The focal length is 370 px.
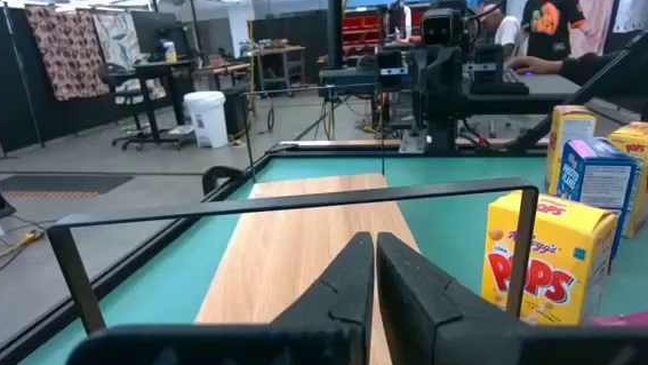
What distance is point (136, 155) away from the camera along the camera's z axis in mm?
4306

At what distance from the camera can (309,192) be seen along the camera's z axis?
51.0 cm

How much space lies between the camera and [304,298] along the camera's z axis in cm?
6.7

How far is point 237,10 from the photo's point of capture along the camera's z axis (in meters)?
4.752

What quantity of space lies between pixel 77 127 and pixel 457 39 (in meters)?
5.928

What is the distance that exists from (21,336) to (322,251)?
27.4 centimetres

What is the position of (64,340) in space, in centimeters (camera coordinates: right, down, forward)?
(-23.0, 14.0, 33.6)

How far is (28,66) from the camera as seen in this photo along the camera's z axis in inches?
182.54

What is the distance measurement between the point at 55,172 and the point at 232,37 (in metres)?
2.563

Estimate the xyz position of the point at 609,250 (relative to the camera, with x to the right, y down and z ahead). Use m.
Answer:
(0.190, 0.045, 0.236)

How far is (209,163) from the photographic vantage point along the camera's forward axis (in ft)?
12.524

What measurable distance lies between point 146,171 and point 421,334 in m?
4.075

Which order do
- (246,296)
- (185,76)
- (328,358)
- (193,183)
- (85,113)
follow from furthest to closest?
(85,113) > (185,76) > (193,183) > (246,296) > (328,358)

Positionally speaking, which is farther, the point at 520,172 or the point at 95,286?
the point at 520,172

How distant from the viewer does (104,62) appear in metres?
5.346

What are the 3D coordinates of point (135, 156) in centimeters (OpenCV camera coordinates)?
(-212.3, -29.6, 426.0)

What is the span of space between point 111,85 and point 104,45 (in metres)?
0.976

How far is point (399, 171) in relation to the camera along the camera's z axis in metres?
0.669

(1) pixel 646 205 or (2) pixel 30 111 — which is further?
(2) pixel 30 111

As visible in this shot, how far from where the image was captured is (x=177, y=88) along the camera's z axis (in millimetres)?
4597

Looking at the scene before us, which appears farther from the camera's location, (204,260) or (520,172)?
(520,172)

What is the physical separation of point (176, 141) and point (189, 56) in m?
1.047

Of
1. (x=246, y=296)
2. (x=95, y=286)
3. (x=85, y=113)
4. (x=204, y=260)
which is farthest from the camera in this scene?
(x=85, y=113)
